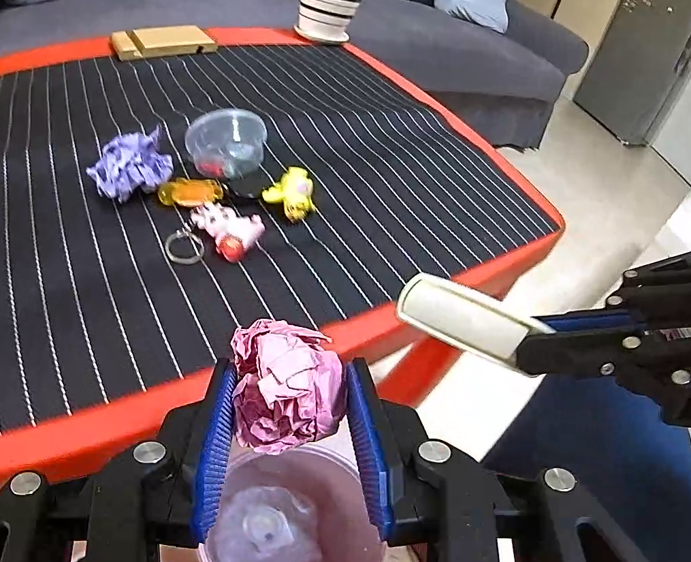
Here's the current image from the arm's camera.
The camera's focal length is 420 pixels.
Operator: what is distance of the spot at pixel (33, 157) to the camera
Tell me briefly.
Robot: About 0.250 metres.
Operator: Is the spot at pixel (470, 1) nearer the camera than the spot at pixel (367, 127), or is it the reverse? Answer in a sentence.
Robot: The spot at pixel (367, 127) is in front.
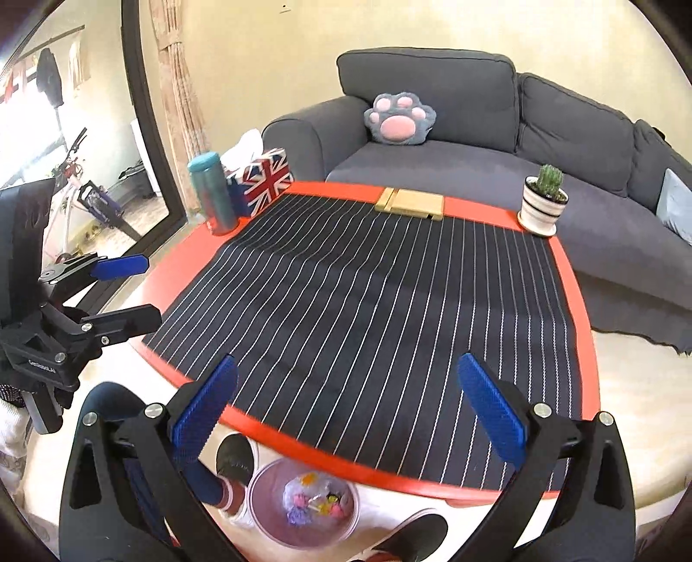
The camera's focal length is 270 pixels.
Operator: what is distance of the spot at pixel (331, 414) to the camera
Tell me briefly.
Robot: About 0.232 metres.
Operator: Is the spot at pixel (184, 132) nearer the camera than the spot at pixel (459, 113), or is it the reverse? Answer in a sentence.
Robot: The spot at pixel (459, 113) is in front.
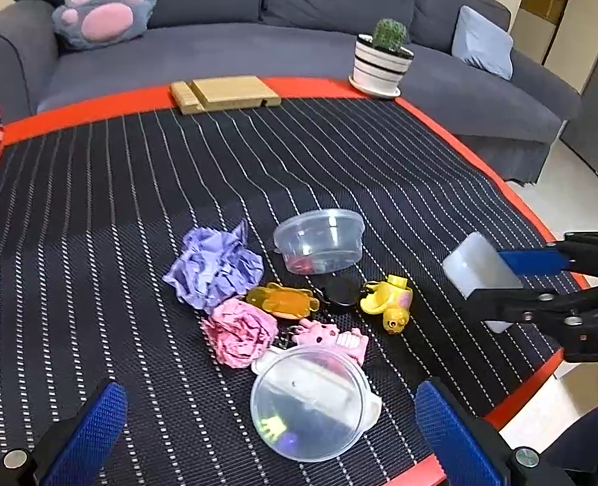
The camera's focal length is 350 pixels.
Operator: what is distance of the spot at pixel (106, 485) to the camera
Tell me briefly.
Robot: About 0.123 metres.
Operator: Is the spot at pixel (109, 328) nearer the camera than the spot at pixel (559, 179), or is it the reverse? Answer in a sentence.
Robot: The spot at pixel (109, 328) is in front.
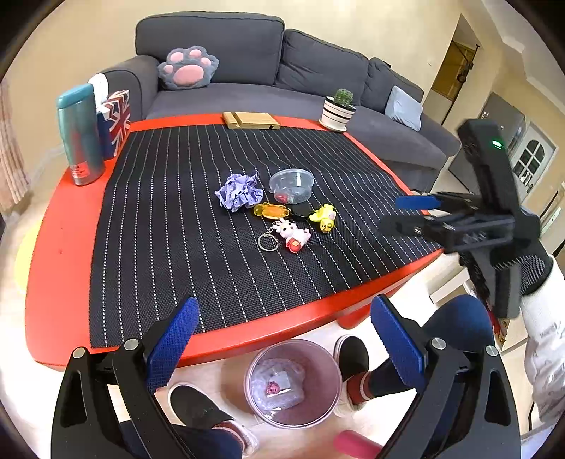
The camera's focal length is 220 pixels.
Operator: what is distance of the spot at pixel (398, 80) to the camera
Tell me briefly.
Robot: About 1.163 metres.
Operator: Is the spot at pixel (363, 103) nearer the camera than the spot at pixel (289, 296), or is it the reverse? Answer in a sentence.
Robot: The spot at pixel (289, 296) is in front.
